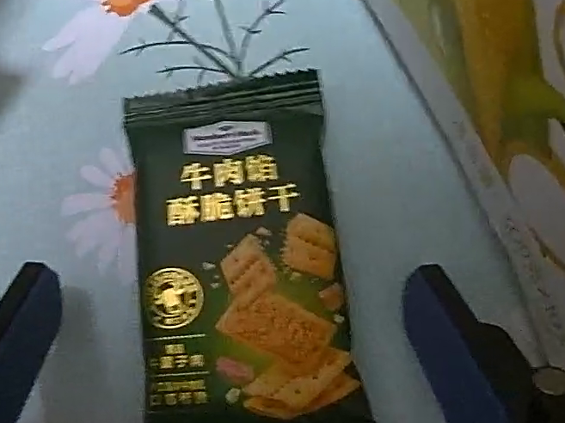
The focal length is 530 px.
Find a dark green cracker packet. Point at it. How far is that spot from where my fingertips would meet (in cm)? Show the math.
Where the fingertips would meet: at (234, 279), depth ~ 12.9 cm
Dark green cracker packet: at (254, 383), depth ~ 10.9 cm
Ahead = object depth - fingertip depth = 10.9 - 12.9 = -2.0 cm
Right of the fingertips ~ 0.4 cm
Down from the fingertips ~ 2.0 cm
Total distance = sqrt(ahead**2 + right**2 + down**2) = sqrt((-2.0)**2 + 0.4**2 + 2.0**2) = 2.9 cm
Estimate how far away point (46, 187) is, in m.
0.141
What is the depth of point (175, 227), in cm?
12.9
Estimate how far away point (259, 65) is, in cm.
15.3
